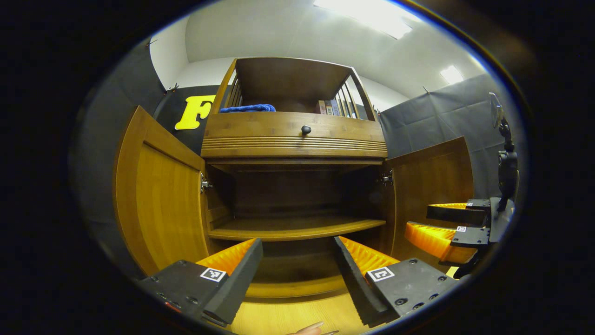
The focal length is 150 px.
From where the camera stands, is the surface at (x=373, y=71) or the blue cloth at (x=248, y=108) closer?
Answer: blue cloth at (x=248, y=108)
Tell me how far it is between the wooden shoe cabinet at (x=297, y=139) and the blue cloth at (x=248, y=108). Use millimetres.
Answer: 209
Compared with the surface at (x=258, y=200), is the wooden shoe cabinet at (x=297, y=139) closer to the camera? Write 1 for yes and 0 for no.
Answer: 1
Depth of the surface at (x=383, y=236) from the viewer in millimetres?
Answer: 388
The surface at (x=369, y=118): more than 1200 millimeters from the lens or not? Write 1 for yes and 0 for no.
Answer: 0
